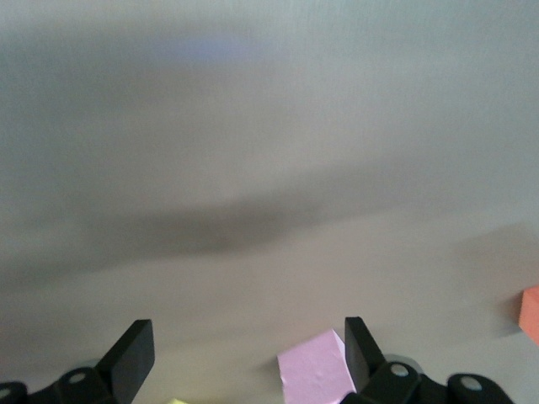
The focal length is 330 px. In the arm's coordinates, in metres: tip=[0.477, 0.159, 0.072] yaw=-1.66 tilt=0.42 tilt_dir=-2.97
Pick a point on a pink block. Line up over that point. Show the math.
Pink block: pixel (315, 376)
Where the gripper would land: (242, 234)
Gap right in the image ≈ 0.055 m
Gap up in the image ≈ -0.139 m
Image right, in the arm's axes = (cos(yaw), sin(yaw)) = (cos(-1.66), sin(-1.66)) = (-0.089, -0.996)
Image up, in the arm's axes = (-sin(yaw), cos(yaw)) = (0.996, -0.089)
Move = gap right × image right + gap up × image up = 0.055 × (-0.089, -0.996) + (-0.139) × (0.996, -0.089) = (-0.143, -0.042) m
New position = tip + move = (0.477, 0.159) + (-0.143, -0.042) = (0.334, 0.117) m
Length of the move = √((-0.143)² + (-0.042)²) = 0.149 m
Lined up before moving (within 0.02 m)? 0.149 ≥ 0.02, so no
